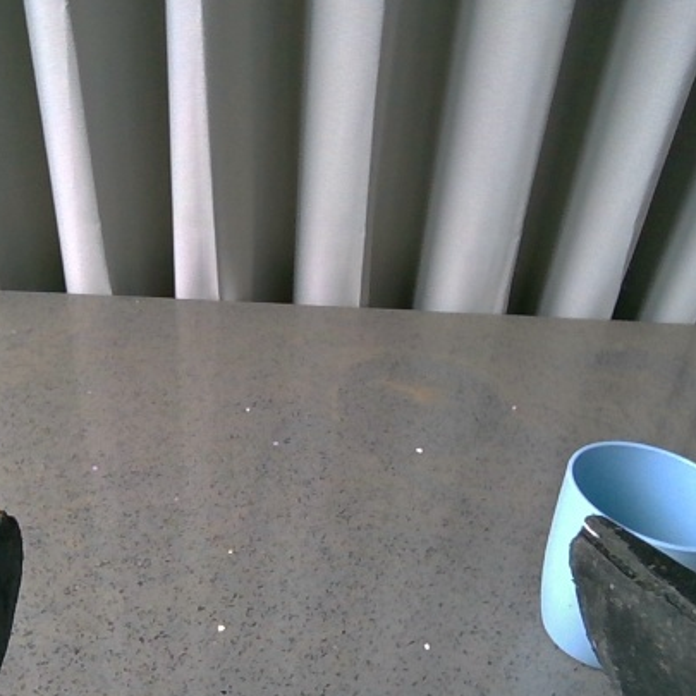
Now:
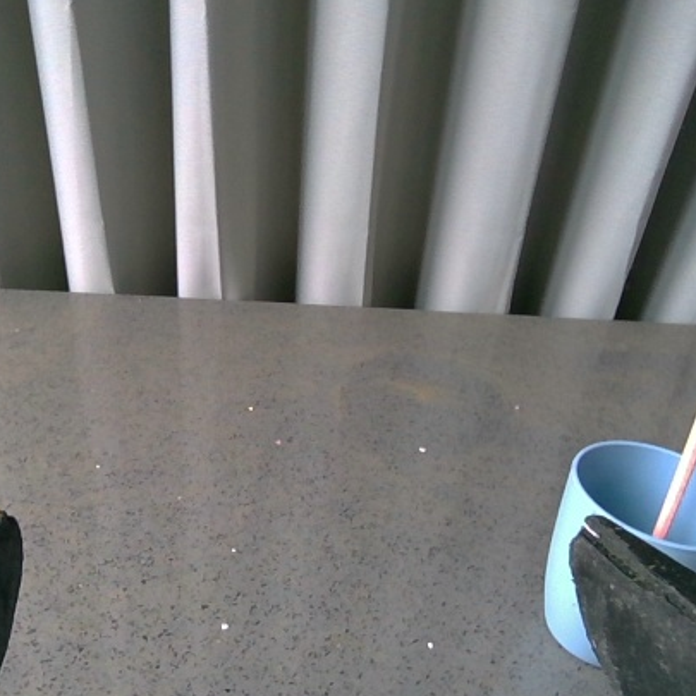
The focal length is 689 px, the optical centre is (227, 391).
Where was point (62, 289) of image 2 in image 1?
[59, 290]
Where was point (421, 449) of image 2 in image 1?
[418, 450]
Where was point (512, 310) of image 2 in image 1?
[510, 310]
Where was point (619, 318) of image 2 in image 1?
[617, 318]
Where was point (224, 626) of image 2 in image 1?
[220, 628]
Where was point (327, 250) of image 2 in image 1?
[324, 250]
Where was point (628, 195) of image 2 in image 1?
[624, 195]
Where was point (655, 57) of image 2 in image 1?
[651, 57]
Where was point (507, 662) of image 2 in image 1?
[504, 663]
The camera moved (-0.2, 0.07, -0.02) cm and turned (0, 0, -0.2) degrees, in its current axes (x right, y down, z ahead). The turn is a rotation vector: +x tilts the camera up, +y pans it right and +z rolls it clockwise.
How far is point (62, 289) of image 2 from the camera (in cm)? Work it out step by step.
In image 1: (59, 290)
Lens distortion: small
Without the rotation = (59, 290) rotated by (0, 0, 0.2) degrees = (59, 289)
Parallax in x = 59 - 62 = -3 px, too small to triangulate
Depth by eye: about 79.5 cm
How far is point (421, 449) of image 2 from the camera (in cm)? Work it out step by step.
In image 1: (418, 450)
Lens distortion: small
Without the rotation = (418, 450) rotated by (0, 0, 0.2) degrees = (418, 451)
Parallax in x = 418 - 421 = -3 px, too small to triangulate
Depth by eye: about 52.1 cm
